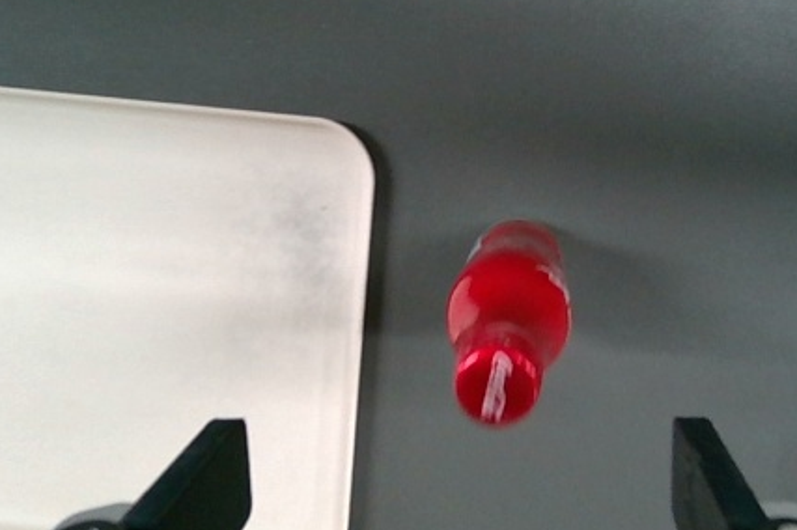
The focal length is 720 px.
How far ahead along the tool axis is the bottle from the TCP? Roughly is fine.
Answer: It's 102 mm.
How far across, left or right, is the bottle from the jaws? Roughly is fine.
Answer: From here, 13 mm to the right.
